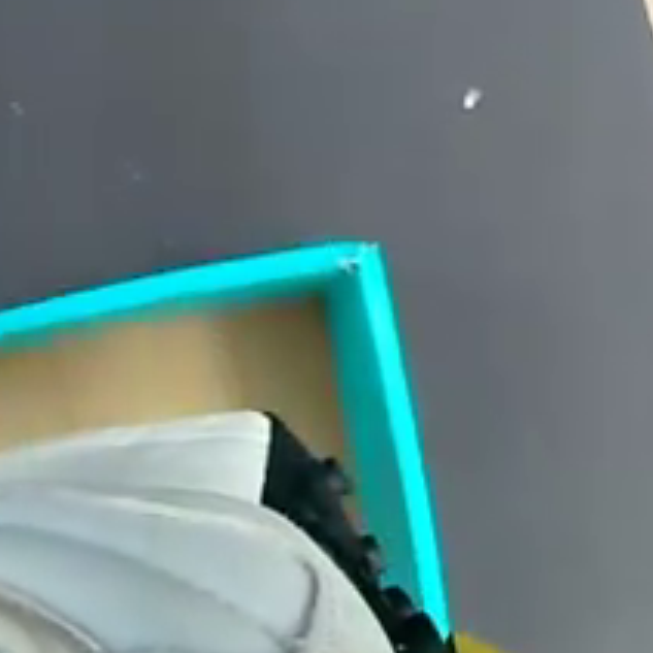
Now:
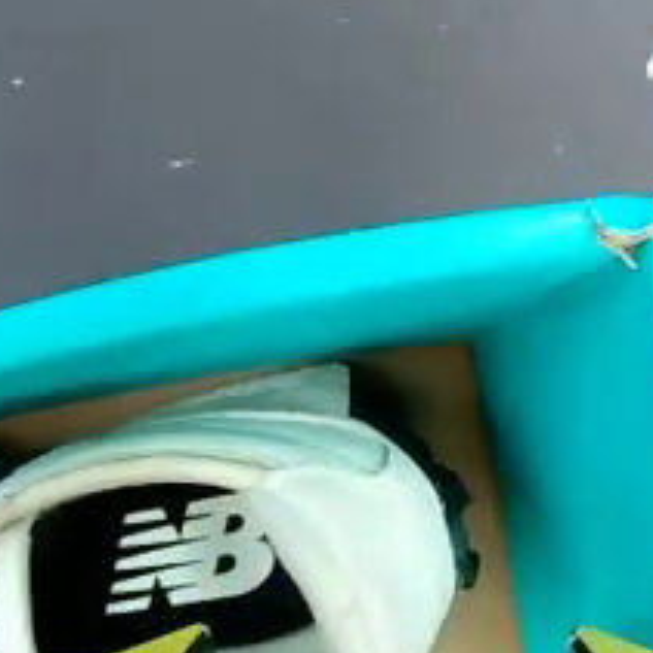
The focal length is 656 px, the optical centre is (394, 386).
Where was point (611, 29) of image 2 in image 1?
[440, 71]
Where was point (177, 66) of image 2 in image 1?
[133, 103]
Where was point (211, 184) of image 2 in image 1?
[156, 188]
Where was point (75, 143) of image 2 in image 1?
[62, 156]
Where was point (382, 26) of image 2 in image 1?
[273, 75]
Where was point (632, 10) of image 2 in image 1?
[459, 55]
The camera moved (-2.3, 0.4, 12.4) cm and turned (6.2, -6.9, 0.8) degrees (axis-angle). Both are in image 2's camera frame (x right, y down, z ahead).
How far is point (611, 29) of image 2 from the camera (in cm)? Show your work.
Match in image 1: (440, 71)
Lens distortion: too large to triangulate
Estimated depth ≈ 22.6 cm
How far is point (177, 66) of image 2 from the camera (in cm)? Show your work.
Match in image 1: (133, 103)
Lens distortion: too large to triangulate
Estimated depth ≈ 21.3 cm
